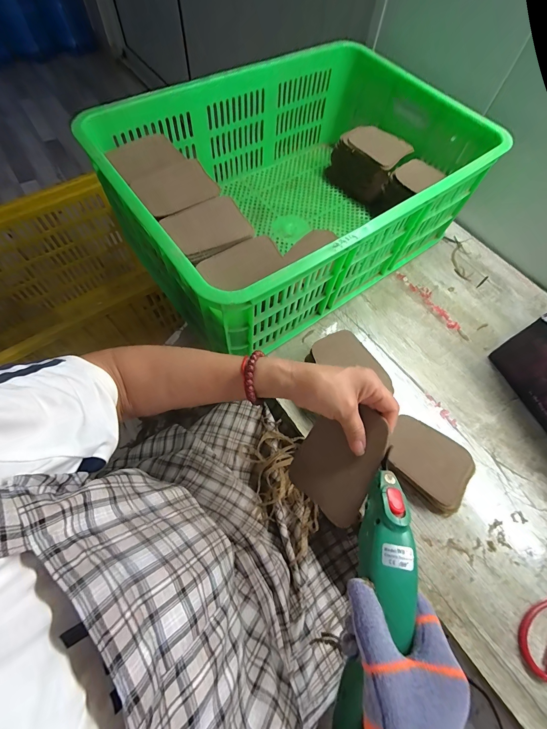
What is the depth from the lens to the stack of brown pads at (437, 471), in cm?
45.0
